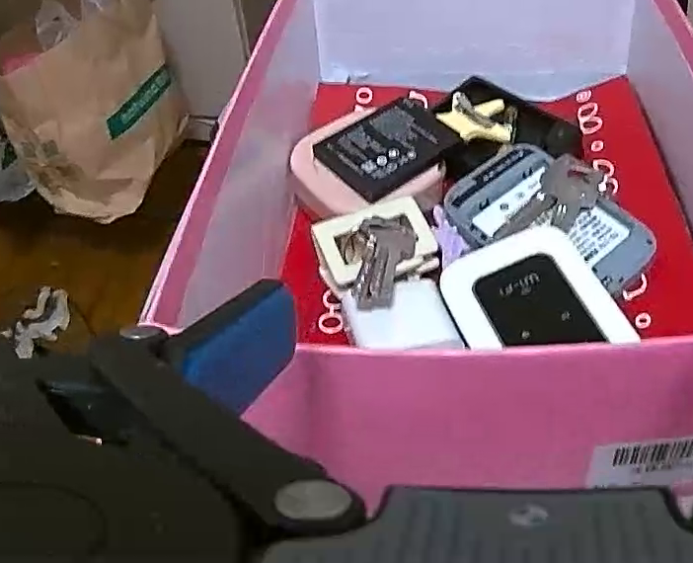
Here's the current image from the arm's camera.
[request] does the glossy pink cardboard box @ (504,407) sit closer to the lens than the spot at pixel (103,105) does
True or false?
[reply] true
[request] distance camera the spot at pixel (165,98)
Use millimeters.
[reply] 1257 mm
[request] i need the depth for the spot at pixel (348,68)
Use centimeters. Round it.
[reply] 46 cm
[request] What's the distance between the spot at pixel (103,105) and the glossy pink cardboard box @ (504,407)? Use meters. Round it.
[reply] 1.06 m
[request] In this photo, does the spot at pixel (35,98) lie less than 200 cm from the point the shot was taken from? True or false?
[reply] true
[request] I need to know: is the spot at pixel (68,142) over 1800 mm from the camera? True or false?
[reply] false
